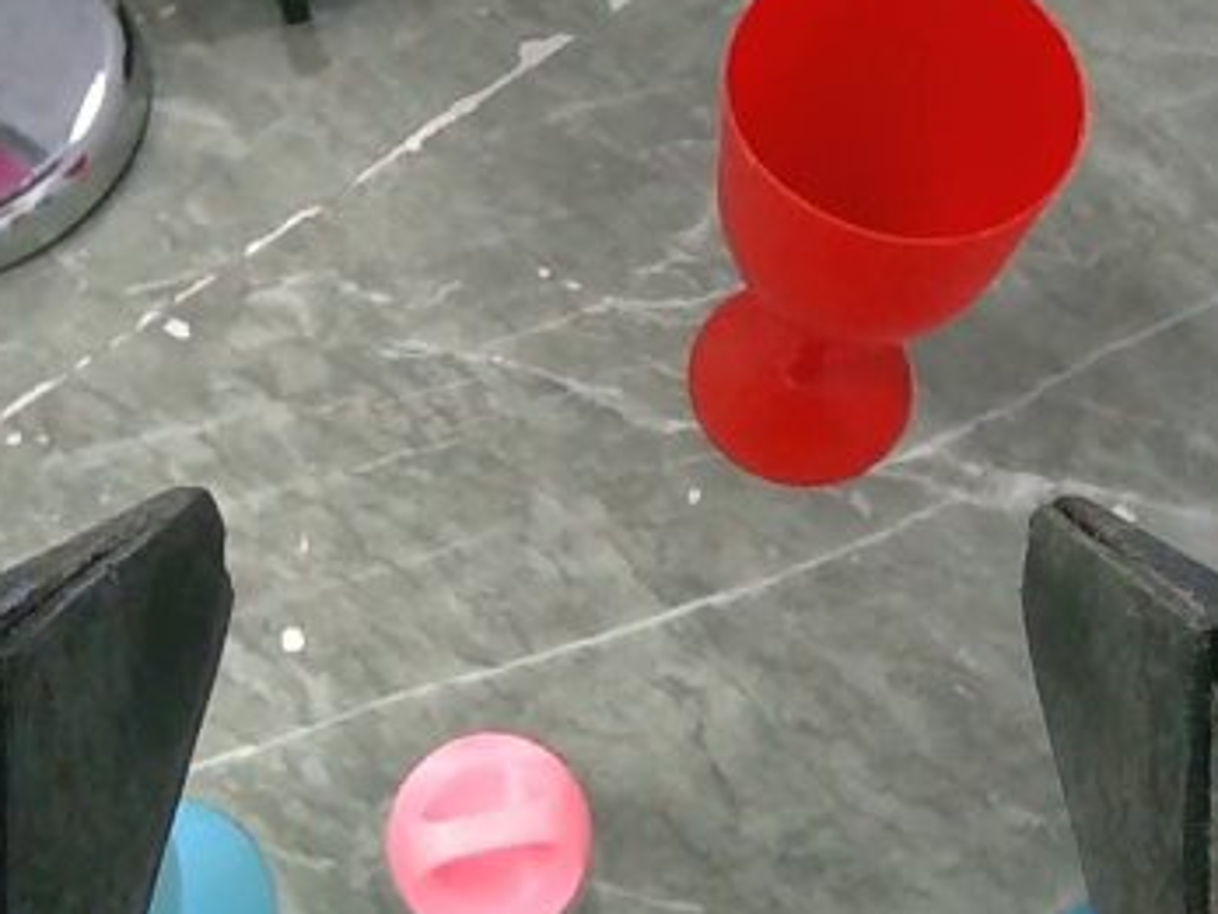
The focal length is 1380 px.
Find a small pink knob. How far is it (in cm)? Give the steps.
Position in the image: (491, 835)
Endpoints: (390, 842), (593, 842)
Size in the image = 593 − 390 = 203 px
Physical size ≈ 4.1 cm
Depth = focal length × physical size ÷ size in the image = 1380 × 4.1 ÷ 203 = 27.9 cm
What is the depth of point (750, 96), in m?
0.336
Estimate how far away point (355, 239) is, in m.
0.469
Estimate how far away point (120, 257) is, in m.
0.459
